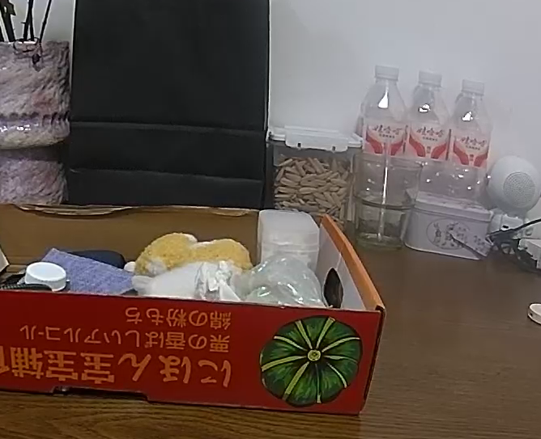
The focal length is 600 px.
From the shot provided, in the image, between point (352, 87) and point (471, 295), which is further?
point (352, 87)

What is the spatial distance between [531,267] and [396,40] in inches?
14.28

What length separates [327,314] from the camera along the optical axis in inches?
13.44

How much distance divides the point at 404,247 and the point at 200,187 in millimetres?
272

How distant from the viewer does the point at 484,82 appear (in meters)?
0.847

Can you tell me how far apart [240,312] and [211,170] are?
1.501ft

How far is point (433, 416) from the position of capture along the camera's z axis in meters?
0.374

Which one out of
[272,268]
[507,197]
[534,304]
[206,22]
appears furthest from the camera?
[507,197]

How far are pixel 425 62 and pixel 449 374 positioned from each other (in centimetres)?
54.5

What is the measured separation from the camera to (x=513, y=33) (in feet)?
2.716

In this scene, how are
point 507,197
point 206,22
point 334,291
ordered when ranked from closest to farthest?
1. point 334,291
2. point 206,22
3. point 507,197

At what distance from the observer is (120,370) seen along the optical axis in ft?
1.130

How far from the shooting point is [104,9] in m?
0.744

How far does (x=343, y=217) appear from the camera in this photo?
79.6 centimetres

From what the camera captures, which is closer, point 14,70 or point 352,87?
point 14,70

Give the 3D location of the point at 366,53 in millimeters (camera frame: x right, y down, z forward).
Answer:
(143, -243, 848)

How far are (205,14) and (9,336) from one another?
529 mm

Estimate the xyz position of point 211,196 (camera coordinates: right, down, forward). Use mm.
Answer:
(-75, -30, 781)

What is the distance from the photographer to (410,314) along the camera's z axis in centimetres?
54.5

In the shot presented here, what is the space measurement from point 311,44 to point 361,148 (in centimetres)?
18.1

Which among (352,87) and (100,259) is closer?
(100,259)

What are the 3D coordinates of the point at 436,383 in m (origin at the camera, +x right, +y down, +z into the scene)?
(0.124, 0.114, 0.419)

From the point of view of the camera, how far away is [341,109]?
0.869m
